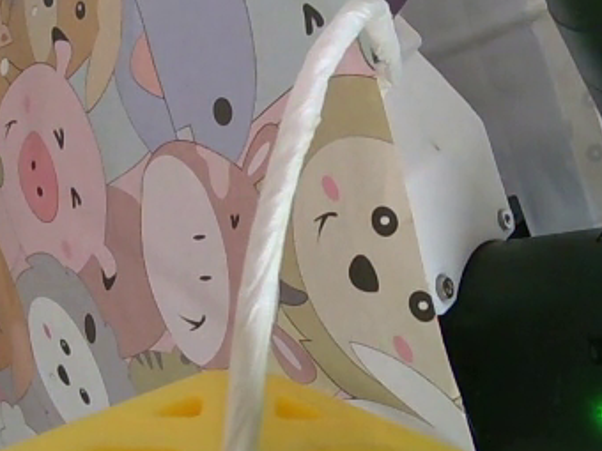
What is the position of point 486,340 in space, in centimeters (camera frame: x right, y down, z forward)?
(4.1, 2.6, 16.2)

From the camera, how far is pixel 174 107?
0.485 ft

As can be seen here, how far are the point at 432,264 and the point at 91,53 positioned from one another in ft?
0.32

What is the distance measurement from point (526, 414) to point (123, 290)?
98 millimetres

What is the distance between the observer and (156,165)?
0.16m

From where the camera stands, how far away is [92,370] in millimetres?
193

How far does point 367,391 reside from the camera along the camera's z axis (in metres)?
0.14

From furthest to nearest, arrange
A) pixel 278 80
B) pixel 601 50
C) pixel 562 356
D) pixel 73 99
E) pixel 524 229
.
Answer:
pixel 524 229 > pixel 73 99 > pixel 562 356 > pixel 278 80 > pixel 601 50

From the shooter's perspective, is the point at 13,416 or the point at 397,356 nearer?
the point at 397,356

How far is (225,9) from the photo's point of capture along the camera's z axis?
133 mm

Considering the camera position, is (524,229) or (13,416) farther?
(13,416)

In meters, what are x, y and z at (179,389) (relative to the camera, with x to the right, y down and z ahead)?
(-0.015, 0.020, 0.083)

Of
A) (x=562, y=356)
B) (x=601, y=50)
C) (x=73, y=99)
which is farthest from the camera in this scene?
(x=73, y=99)

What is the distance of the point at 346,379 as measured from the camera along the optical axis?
0.458ft

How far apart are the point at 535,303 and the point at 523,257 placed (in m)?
0.01

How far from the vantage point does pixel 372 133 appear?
0.12m

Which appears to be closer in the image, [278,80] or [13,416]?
[278,80]

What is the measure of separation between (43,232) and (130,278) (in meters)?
0.04

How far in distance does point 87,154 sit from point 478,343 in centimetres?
10.5

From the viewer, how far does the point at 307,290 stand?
5.45 inches

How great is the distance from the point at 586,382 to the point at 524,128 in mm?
106

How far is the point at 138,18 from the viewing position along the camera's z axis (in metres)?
0.15

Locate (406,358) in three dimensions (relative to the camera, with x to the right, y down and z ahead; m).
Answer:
(0.019, 0.024, 0.132)
